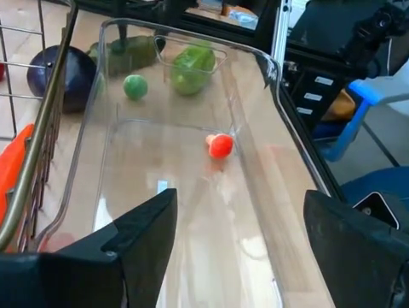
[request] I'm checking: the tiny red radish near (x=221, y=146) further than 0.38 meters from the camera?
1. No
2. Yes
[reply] 1.
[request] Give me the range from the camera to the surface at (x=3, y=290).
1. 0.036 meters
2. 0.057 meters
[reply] 1.
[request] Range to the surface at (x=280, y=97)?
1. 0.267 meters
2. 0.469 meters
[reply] 2.
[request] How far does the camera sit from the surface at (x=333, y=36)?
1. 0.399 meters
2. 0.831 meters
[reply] 2.
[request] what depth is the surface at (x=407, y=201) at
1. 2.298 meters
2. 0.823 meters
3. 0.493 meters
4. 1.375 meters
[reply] 3.
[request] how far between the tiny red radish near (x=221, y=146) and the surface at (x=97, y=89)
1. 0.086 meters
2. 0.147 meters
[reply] 2.
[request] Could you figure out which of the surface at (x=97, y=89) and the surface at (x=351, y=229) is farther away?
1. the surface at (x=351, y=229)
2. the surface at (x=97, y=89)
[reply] 2.
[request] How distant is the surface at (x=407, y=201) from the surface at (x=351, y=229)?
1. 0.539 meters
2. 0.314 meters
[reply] 1.
